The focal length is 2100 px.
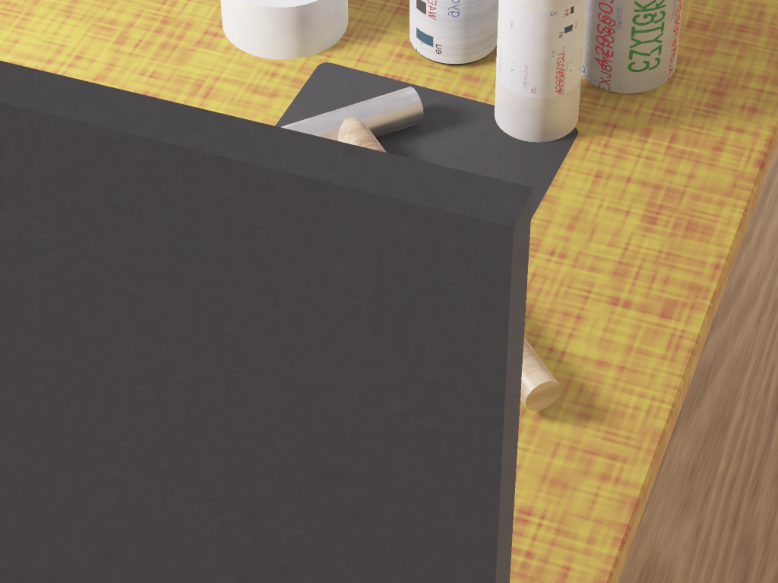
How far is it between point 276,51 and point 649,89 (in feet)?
0.903

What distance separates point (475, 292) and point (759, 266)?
83.73 inches

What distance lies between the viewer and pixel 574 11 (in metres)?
1.414

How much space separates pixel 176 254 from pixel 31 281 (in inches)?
2.70

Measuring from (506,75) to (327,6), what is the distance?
0.525 ft

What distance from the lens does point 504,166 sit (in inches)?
57.76

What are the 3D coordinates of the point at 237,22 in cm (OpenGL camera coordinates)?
(-11.2, 19.8, -154.7)

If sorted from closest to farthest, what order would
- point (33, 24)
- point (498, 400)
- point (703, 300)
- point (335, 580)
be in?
1. point (498, 400)
2. point (335, 580)
3. point (703, 300)
4. point (33, 24)

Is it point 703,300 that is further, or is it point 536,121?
point 536,121

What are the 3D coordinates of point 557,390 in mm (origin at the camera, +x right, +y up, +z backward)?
(104, -61, -1297)

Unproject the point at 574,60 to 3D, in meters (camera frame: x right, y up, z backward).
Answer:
(0.127, 0.159, -1.446)

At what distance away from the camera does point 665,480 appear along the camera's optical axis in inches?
98.33

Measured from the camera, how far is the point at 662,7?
1469 mm

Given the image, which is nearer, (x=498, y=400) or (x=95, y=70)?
(x=498, y=400)

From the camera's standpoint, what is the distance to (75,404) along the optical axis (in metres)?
0.802

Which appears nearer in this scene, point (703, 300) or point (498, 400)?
point (498, 400)

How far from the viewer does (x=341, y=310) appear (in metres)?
0.712

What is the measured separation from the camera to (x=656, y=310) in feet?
4.482

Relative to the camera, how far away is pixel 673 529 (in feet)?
8.021

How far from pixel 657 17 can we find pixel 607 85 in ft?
0.224

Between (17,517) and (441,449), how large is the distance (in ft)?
0.714

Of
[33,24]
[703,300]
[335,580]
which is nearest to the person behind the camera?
[335,580]

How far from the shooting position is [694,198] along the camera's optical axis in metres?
1.443
